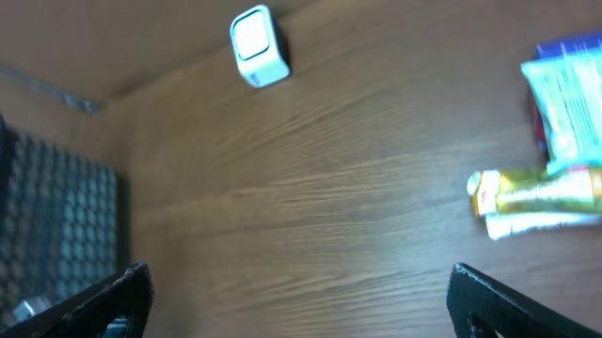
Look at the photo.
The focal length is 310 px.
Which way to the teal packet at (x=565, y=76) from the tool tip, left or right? right
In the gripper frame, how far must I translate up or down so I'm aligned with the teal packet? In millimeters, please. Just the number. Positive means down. -27
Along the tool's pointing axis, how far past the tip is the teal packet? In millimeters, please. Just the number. 257
